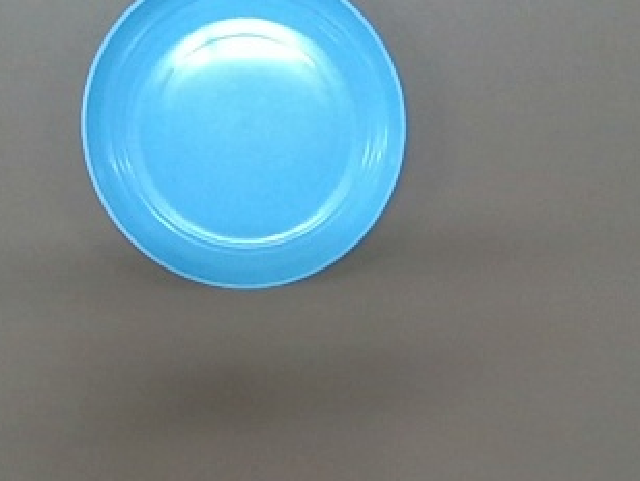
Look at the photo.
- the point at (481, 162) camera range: 53.0 cm
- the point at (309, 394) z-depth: 55.3 cm
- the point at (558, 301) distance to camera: 55.3 cm
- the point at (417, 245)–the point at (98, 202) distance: 21.1 cm
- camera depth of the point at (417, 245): 53.8 cm
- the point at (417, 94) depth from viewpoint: 51.9 cm
